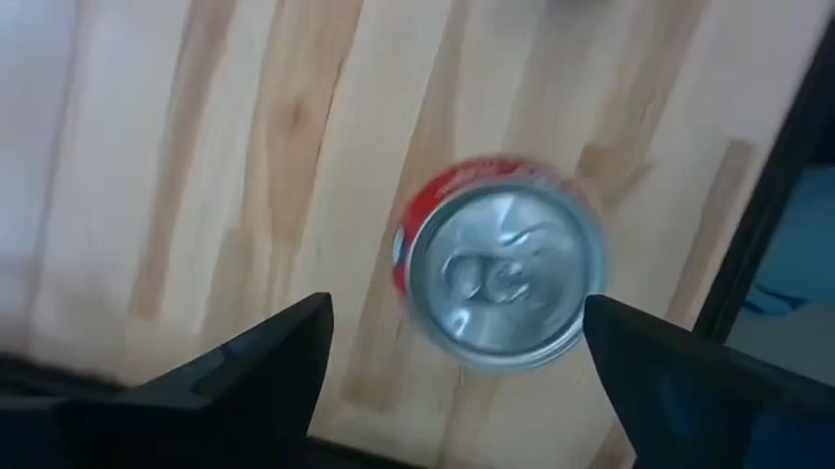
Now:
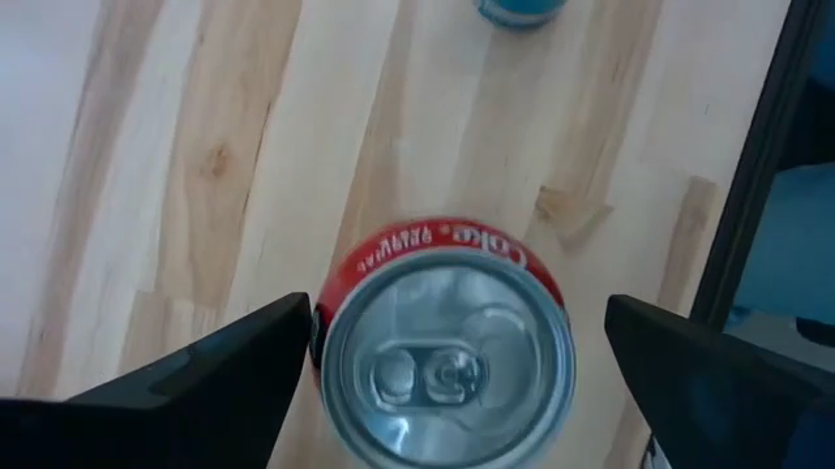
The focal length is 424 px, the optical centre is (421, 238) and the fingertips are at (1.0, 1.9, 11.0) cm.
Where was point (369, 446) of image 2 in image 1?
[441, 332]
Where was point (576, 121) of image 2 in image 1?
[621, 86]
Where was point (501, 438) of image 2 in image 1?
[541, 331]
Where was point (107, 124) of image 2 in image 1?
[200, 82]
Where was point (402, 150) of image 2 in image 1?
[458, 109]
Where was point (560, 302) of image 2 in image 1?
[599, 226]
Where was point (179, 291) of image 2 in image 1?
[260, 229]
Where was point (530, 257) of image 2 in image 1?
[578, 189]
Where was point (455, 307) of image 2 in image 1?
[512, 226]
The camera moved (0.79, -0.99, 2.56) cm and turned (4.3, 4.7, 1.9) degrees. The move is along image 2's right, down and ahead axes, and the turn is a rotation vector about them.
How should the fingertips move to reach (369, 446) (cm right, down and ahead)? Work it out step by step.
In image 1: (441, 332)
Lens distortion: small
Without the rotation = (441, 332) rotated by (-4.3, -4.7, -1.9) degrees = (410, 366)
Shift in y = 366 - 446 = -80 px
Pixels from centre = 366 - 238 = 128 px
Depth = (focal length * move down - pixels from centre * move ahead) / shift = (424 * (-0.99) - 128 * 2.56) / (-80) = (-419.76 - 327.68) / (-80) = -747.44 / (-80) = 9.3 cm
Right of the camera = (x - centre x) * depth / focal length = (369 - 421) * 9.3 / 424 = -1.1 cm
Down from the camera = (y - centre y) * depth / focal length = (446 - 238) * 9.3 / 424 = 4.6 cm
Offset = (right, down, depth) - fingertips = (-1.1, 4.6, 9.3) - (1.0, 1.9, 11.0) = (-2.1, 2.7, -1.7) cm
Between the fingers? no
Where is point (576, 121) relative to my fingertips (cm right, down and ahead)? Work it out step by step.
In image 1: (621, 86)
Lens distortion: small
Without the rotation = (621, 86) rotated by (-4.3, -4.7, -1.9) degrees = (572, 120)
Shift in x = 572 - 576 = -4 px, too small to triangulate
Depth by eye ≈ 20.8 cm
Right of the camera = (x - centre x) * depth / focal length = (576 - 421) * 20.8 / 424 = 7.6 cm
Down from the camera = (y - centre y) * depth / focal length = (121 - 238) * 20.8 / 424 = -5.7 cm
Offset = (right, down, depth) - fingertips = (7.6, -5.7, 20.8) - (1.0, 1.9, 11.0) = (6.6, -7.6, 9.8) cm
Between the fingers? no
